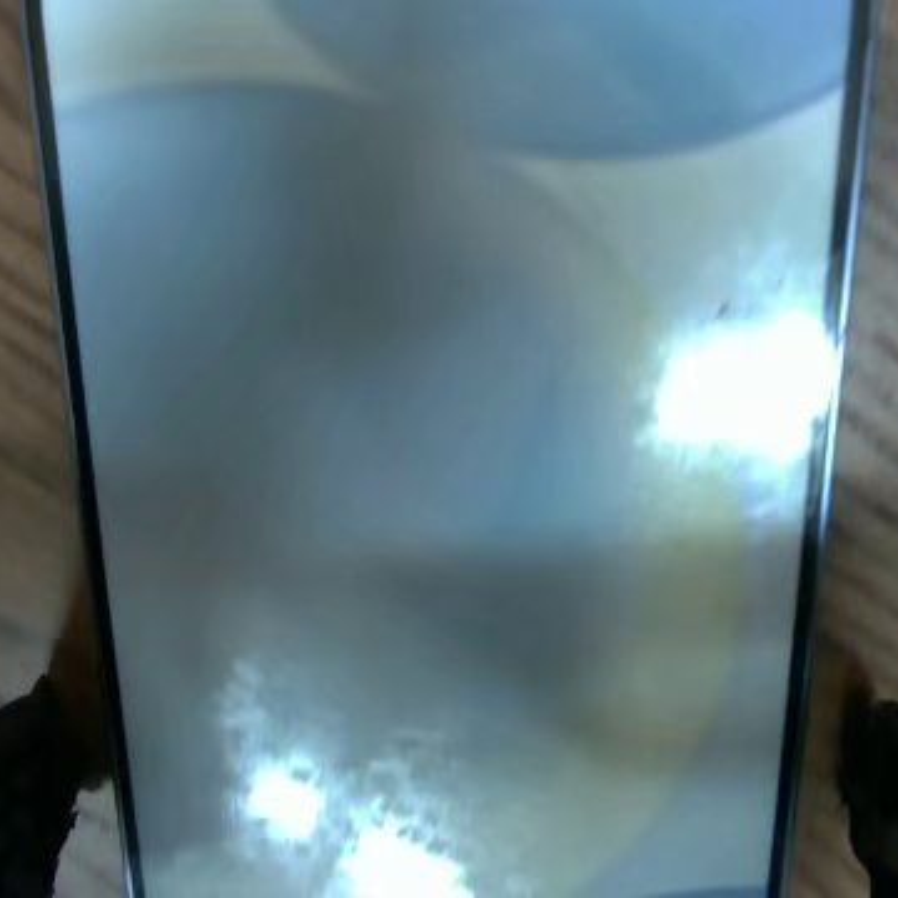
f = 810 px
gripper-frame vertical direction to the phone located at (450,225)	up
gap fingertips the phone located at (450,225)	6 centimeters
